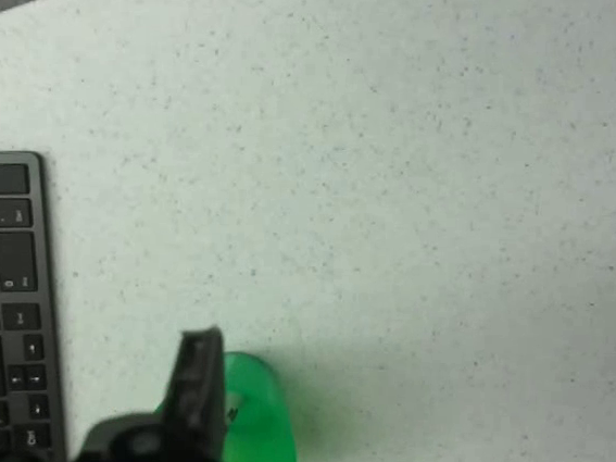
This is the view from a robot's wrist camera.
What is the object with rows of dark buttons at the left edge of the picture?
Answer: A keyboard.
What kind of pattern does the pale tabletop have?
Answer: It is covered in small, dark speckles.
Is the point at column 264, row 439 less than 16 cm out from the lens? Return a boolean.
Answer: False
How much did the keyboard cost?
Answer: The photo doesn't show what the keyboard cost, so I can't tell.
